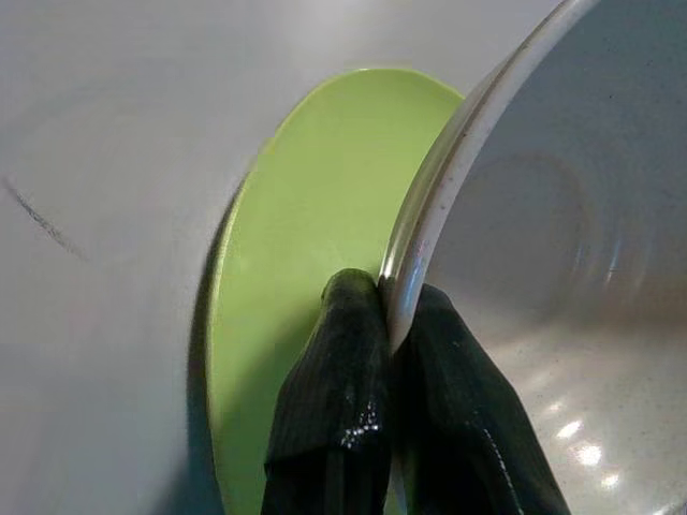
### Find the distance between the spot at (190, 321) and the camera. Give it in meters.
0.12

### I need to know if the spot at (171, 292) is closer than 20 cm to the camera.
yes

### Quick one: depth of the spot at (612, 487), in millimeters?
139

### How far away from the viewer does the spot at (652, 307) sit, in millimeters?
147

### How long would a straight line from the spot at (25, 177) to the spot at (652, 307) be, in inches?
8

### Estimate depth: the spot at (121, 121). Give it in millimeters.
132

